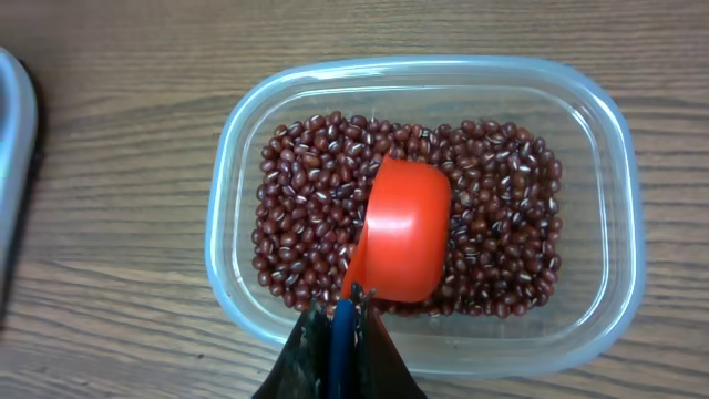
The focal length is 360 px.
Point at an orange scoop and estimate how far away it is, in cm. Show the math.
Position in the image: (397, 258)
Opposite edges: (387, 298), (417, 163)
Apparent size = sqrt((417 - 387)**2 + (298 - 163)**2) = 138 px
Real size ~ 5.6 cm
Distance = focal length * real size / apparent size = 360 * 5.6 / 138 = 14.6 cm
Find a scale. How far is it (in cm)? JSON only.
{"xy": [18, 100], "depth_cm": 24.5}
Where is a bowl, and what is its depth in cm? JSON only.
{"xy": [429, 90], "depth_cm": 15.2}
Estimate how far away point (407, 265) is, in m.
0.134
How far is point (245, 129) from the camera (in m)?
0.154
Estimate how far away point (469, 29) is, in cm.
22.4
